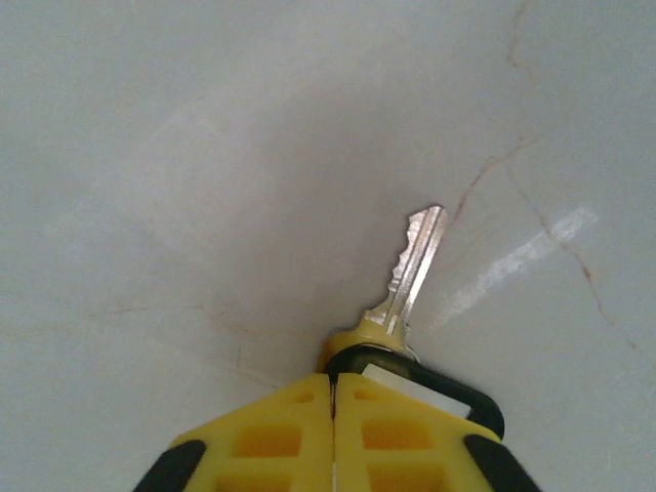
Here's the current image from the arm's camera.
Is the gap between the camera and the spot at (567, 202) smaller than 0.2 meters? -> Yes.
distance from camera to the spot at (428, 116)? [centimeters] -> Approximately 8.3 centimeters.
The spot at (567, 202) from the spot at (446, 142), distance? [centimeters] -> Approximately 3.0 centimeters.
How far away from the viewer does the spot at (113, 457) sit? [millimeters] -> Approximately 103 millimeters.
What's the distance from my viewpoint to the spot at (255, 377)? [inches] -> Approximately 3.8 inches.
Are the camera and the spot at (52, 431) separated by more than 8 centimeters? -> Yes.
